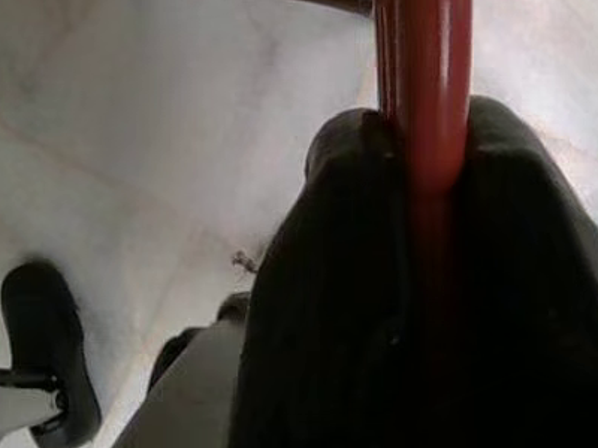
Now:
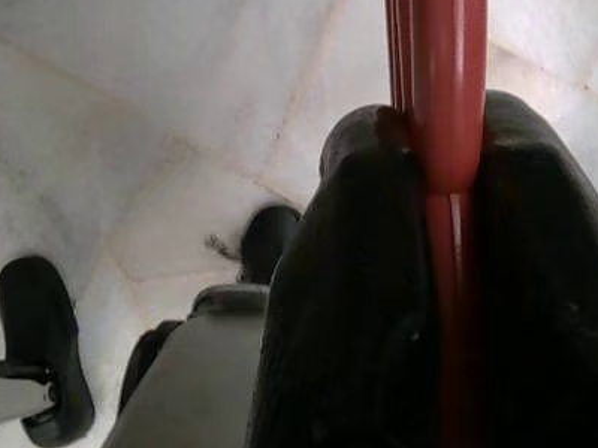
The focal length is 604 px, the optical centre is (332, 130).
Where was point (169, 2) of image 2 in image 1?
[191, 93]
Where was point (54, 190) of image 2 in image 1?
[84, 288]
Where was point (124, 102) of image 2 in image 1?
[151, 196]
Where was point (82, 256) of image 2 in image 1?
[116, 354]
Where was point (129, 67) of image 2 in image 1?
[154, 161]
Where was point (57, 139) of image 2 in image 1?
[85, 237]
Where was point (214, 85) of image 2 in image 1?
[241, 176]
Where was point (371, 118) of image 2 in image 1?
on the gripper
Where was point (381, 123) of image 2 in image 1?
on the gripper
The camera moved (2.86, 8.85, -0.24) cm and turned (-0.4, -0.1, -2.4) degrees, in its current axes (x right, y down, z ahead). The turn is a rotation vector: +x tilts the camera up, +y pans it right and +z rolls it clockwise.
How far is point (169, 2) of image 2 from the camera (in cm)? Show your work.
Same point in image 1: (191, 93)
Lens distortion: small
With the camera's turn undone = (191, 93) rotated by (0.4, 0.1, 2.4) degrees = (194, 83)
Disparity in y = 83 − 2 = 81 px
Pixels from centre = 83 − 130 = -47 px
Depth = (focal length × move down − pixels from centre × move ahead) / disparity = (604 × 8.85 − (-47) × (-0.24)) / 81 = (5345.4 − 11.28) / 81 = 5334.12 / 81 = 65.9 cm
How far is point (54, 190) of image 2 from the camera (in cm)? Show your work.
Same point in image 1: (84, 288)
Lens distortion: small
With the camera's turn undone = (84, 288) rotated by (0.4, 0.1, 2.4) degrees = (79, 273)
Disparity in y = 273 − 190 = 83 px
Pixels from centre = 273 − 130 = 143 px
Depth = (focal length × move down − pixels from centre × move ahead) / disparity = (604 × 8.85 − 143 × (-0.24)) / 83 = (5345.4 − (-34.32)) / 83 = 5379.72 / 83 = 64.8 cm
